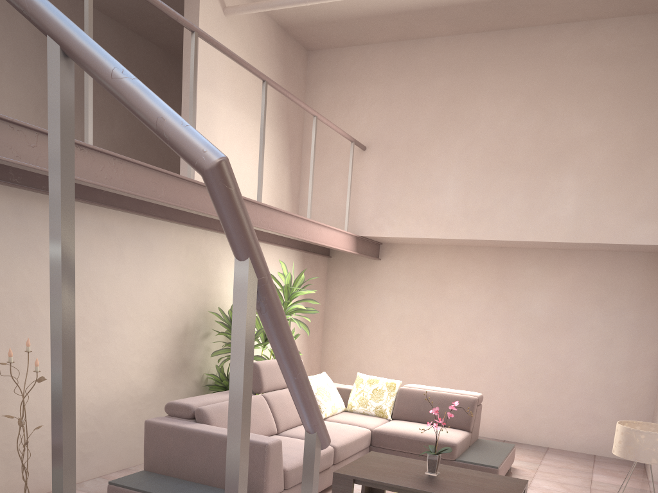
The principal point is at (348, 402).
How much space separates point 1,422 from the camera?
3.74m

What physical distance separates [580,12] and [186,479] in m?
5.40

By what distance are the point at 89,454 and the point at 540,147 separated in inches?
198

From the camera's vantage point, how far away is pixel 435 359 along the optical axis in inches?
283

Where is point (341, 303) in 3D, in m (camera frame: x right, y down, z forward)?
(-0.09, -1.28, 7.60)

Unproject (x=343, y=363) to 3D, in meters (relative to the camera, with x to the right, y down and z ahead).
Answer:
(-0.07, -0.51, 7.70)

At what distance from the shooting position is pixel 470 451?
5311 millimetres

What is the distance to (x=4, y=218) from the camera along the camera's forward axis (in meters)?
3.57

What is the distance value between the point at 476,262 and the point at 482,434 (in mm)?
2042

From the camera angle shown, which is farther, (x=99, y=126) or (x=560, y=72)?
(x=99, y=126)

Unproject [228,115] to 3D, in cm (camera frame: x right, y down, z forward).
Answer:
(-114, -271, 551)

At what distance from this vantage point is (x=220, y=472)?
3.78m

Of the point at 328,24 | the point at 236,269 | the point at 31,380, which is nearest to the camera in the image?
the point at 236,269

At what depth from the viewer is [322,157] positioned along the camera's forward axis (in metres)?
6.73

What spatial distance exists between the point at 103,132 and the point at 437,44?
12.0 feet

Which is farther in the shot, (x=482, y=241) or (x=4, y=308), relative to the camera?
(x=482, y=241)

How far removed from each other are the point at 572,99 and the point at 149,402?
4872 millimetres

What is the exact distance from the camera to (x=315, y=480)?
4.54 feet

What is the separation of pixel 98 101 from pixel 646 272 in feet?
20.0

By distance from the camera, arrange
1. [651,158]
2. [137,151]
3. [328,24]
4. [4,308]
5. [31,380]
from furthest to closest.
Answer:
[137,151] → [328,24] → [651,158] → [31,380] → [4,308]

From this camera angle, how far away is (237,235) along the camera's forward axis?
97 cm

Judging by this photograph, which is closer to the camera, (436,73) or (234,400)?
(234,400)

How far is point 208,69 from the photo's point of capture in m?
5.17
